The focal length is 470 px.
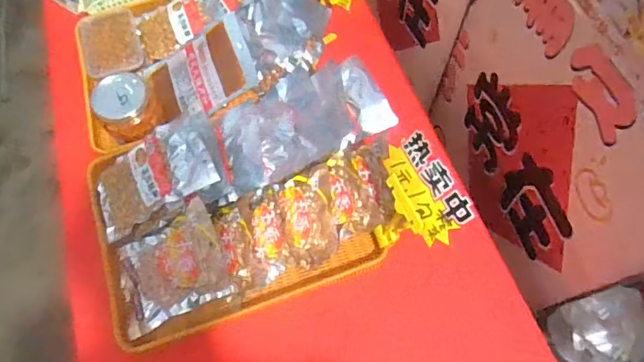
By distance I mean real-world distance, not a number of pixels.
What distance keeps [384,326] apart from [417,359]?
0.074m

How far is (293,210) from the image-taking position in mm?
759

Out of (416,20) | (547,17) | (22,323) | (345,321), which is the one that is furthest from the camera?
(22,323)

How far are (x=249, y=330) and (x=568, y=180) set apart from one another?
1.870 ft

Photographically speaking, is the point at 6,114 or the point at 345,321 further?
the point at 6,114

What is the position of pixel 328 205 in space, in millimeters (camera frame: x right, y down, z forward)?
(9, 37, 745)

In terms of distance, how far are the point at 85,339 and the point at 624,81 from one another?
83.2 centimetres

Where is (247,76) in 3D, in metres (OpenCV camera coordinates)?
(-0.136, -0.190, 0.843)

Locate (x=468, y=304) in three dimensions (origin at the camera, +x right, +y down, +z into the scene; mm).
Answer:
(245, 206, 808)

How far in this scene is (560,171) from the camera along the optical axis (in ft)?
2.301

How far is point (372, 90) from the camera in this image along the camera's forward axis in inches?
32.00

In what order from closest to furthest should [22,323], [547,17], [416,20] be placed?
[547,17]
[416,20]
[22,323]

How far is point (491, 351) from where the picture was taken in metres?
0.785

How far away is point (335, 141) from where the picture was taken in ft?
2.415

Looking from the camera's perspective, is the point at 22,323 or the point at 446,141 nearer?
the point at 446,141

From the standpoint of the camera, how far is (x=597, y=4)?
54.5 centimetres

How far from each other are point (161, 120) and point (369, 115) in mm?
399

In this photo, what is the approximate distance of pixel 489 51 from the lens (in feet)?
2.650

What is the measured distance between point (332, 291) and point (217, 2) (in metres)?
0.610

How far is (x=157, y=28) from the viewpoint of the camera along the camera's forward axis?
3.145 ft

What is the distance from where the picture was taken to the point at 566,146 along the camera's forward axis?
2.203 feet

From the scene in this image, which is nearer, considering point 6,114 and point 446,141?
point 446,141

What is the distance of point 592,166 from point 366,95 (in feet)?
1.167
